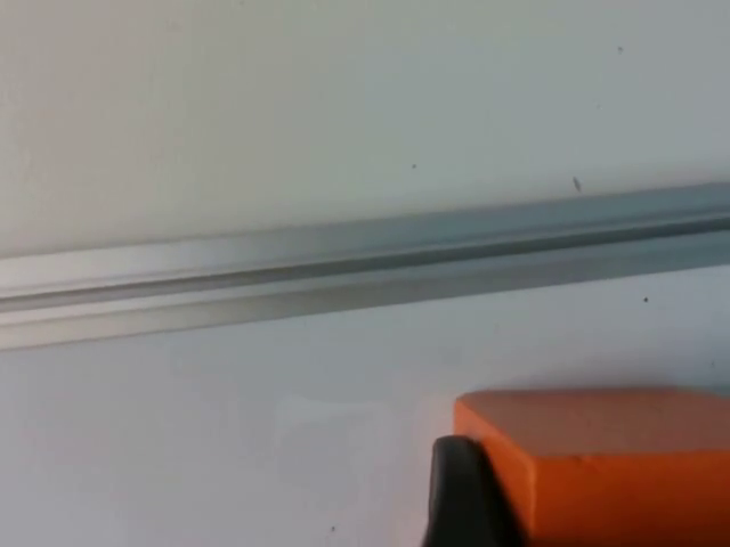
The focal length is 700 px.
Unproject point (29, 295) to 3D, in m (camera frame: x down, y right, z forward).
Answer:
(0.002, -0.065, 0.135)

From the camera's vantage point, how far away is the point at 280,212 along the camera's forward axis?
144 mm

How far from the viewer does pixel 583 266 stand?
0.495 ft

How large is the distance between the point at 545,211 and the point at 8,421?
0.380 ft

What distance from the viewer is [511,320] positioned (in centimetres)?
14.9

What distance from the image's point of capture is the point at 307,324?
0.469 ft

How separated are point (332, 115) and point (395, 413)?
0.209 ft

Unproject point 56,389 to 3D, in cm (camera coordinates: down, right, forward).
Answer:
(2.0, -6.1, 13.7)

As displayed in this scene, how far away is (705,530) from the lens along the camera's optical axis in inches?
3.68

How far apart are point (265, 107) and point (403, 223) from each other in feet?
0.122

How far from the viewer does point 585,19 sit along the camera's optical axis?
15.4cm

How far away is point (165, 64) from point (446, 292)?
74 mm

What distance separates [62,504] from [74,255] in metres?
0.049

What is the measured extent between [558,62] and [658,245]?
0.046m

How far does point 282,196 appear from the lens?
145 mm

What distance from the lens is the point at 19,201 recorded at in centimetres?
13.8

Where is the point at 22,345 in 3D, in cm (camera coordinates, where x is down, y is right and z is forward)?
(1.2, -6.7, 13.5)

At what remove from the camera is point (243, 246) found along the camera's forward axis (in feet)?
0.463
